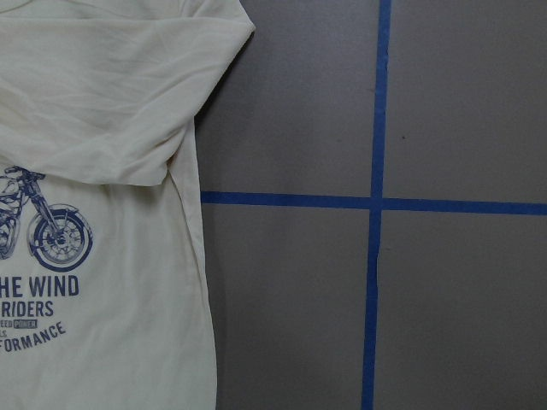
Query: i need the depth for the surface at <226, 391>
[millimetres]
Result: 329 millimetres
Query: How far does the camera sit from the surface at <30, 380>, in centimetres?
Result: 32.0 centimetres
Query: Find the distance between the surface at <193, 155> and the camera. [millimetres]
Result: 320 millimetres
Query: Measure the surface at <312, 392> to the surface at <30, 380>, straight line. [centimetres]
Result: 23.2 centimetres
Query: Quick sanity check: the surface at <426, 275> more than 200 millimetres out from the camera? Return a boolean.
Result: true
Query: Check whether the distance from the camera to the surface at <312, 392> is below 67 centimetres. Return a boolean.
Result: true
